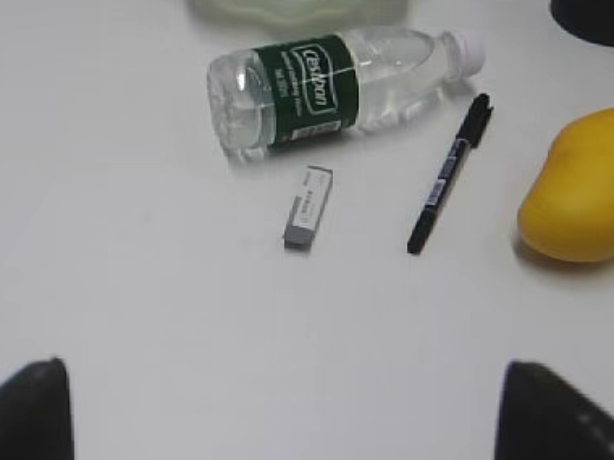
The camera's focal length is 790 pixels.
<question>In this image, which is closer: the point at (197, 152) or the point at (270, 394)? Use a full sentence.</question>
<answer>Out of the point at (197, 152) and the point at (270, 394), closest to the camera is the point at (270, 394).</answer>
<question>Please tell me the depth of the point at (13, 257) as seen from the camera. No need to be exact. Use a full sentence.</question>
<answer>The range from the camera to the point at (13, 257) is 423 mm.</answer>
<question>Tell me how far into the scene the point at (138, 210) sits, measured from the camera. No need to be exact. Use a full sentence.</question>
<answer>From the lens, the point at (138, 210) is about 449 mm away.</answer>
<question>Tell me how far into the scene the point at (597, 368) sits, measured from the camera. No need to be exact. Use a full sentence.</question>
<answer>From the viewpoint of this photo, the point at (597, 368) is 407 mm away.</answer>
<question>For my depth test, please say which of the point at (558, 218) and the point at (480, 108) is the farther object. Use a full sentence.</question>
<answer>Comparing the point at (480, 108) and the point at (558, 218), the more distant object is the point at (480, 108).</answer>
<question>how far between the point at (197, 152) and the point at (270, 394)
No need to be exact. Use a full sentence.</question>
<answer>The Euclidean distance from the point at (197, 152) to the point at (270, 394) measures 168 mm.</answer>
